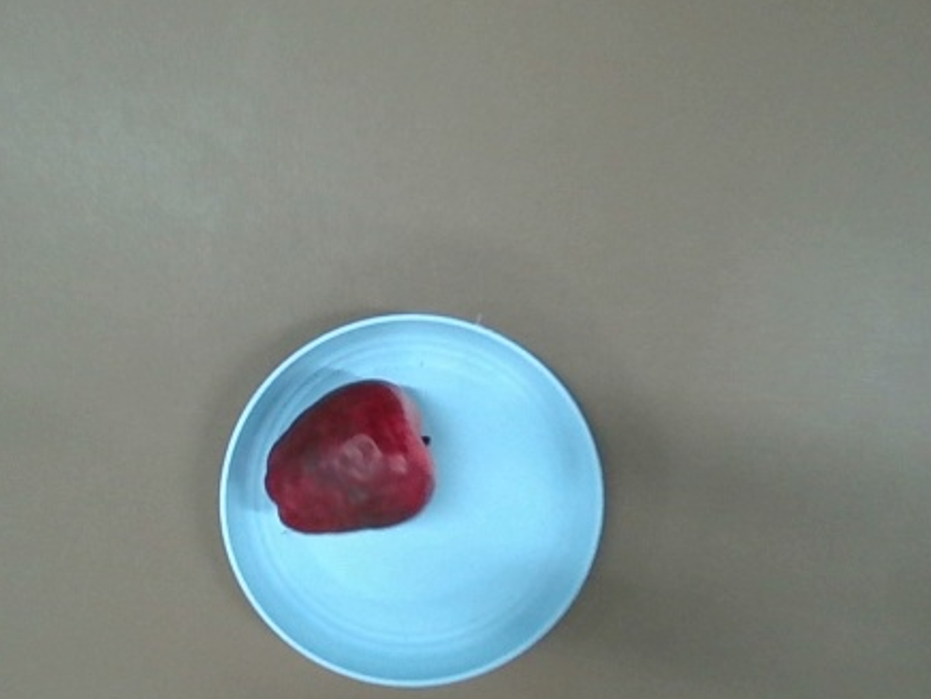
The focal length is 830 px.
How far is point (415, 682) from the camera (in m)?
0.440
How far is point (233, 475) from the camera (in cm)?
42.7
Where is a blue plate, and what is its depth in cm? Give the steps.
Location: (423, 601)
Edge pixels: (221, 500), (603, 500)
Apparent size = 603 - 221 = 382 px
Physical size ~ 20.0 cm
Distance = focal length * physical size / apparent size = 830 * 20.0 / 382 = 43.5 cm
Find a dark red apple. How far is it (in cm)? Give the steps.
Location: (349, 469)
Edge pixels: (266, 483), (423, 440)
Apparent size = sqrt((423 - 266)**2 + (483 - 440)**2) = 163 px
Physical size ~ 7.8 cm
Distance = focal length * physical size / apparent size = 830 * 7.8 / 163 = 39.7 cm
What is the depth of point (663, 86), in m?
0.427
